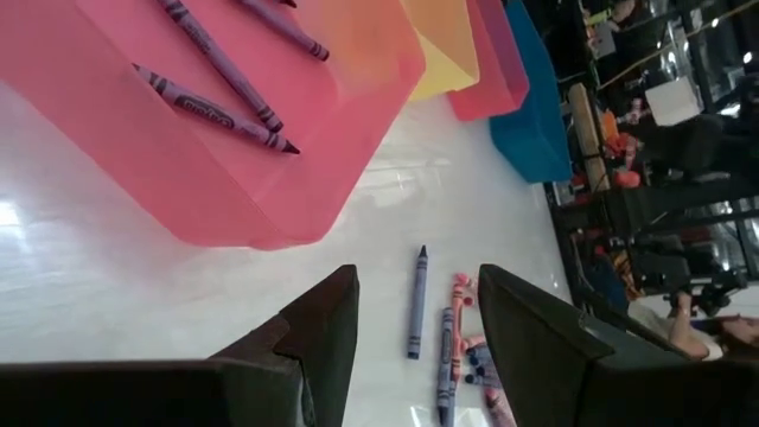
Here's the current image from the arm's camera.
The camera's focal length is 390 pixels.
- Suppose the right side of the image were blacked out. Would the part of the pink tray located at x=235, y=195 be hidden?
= no
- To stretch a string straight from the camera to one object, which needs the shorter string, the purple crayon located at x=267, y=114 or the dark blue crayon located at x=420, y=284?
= the purple crayon
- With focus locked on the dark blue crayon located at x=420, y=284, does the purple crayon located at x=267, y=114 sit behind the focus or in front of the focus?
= in front of the focus
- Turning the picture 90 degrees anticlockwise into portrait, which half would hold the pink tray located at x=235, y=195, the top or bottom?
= bottom
